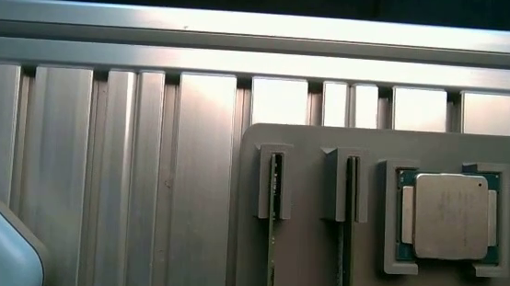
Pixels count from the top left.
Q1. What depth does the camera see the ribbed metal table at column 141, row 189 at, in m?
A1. 0.199

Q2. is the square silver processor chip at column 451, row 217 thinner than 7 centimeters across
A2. Yep

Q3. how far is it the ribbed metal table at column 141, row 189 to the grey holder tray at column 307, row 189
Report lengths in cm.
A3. 9.0

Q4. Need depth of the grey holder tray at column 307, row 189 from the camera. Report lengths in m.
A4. 0.193

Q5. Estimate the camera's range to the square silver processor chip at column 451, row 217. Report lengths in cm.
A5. 17.9

